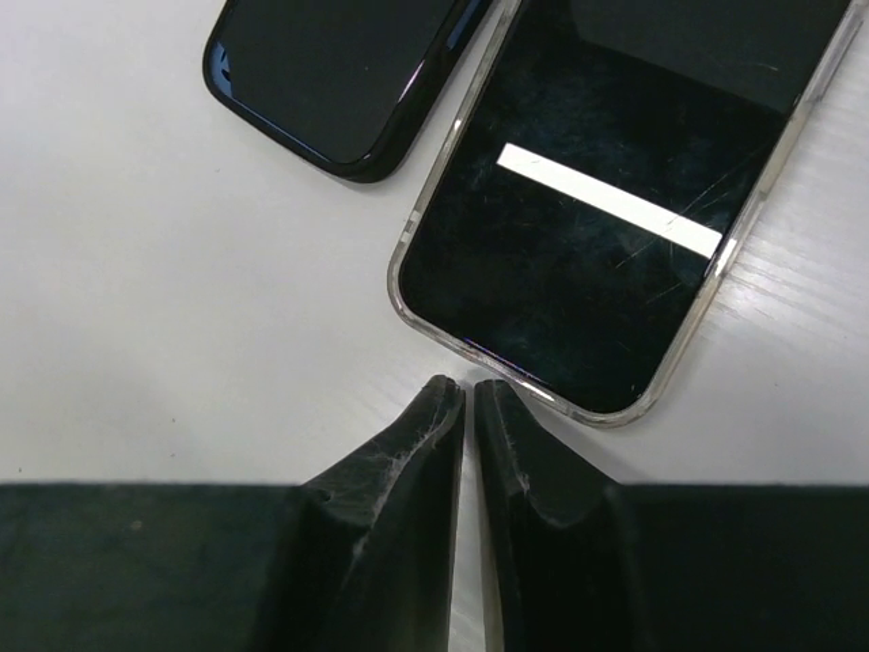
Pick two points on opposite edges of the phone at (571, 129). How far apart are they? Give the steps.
Actual size ~ 7.6 cm
Endpoints: (476, 77), (749, 226)
Size in pixels = sqrt((749 - 476)**2 + (226 - 77)**2) = 311 px
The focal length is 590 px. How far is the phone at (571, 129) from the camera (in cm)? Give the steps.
Depth = focal length * actual size / size in pixels = 590 * 7.6 / 311 = 14.4 cm
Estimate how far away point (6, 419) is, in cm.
21.7
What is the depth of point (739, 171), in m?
0.13
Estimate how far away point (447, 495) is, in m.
0.12
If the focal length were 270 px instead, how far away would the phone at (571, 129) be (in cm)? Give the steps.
Depth = focal length * actual size / size in pixels = 270 * 7.6 / 311 = 6.6 cm
